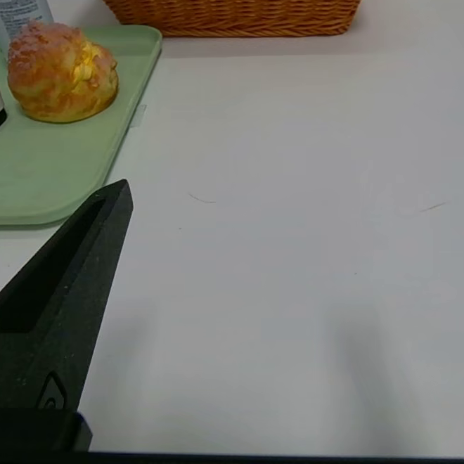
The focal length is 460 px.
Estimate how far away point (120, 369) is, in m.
0.185
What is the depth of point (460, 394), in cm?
17.6
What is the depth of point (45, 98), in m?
0.317
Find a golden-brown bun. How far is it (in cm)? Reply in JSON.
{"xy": [62, 67], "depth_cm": 31.3}
